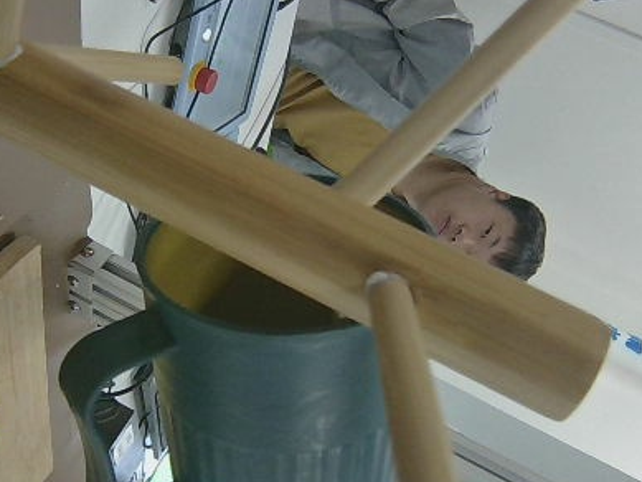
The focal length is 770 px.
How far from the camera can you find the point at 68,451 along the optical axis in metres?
0.797

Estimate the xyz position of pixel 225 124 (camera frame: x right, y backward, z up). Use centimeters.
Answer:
(-12.8, -102.7, 15.6)

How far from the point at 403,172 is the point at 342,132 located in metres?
1.480

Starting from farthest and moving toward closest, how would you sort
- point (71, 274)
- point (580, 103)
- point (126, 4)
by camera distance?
point (580, 103) > point (126, 4) > point (71, 274)

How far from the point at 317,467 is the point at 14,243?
0.337 metres

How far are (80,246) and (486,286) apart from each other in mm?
488

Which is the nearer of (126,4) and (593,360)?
(593,360)

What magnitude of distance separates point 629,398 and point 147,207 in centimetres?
271.6

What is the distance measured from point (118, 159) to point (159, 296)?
0.210 feet

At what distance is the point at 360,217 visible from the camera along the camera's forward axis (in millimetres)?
163

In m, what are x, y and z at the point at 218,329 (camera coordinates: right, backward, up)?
(-0.028, -0.207, -0.024)

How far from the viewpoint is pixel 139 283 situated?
1.927ft

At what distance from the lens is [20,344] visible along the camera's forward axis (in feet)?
1.785

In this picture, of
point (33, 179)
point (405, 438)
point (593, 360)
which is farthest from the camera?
point (33, 179)

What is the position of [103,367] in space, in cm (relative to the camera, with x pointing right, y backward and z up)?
(-6.5, -22.5, -3.8)

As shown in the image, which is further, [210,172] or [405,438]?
[210,172]

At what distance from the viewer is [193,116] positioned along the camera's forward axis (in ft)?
2.988

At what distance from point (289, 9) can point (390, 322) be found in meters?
1.077

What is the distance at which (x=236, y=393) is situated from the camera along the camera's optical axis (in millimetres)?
218

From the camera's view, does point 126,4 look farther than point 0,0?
Yes

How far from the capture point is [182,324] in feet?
0.703

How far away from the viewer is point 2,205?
1.540 ft

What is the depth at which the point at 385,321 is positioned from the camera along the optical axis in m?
0.146
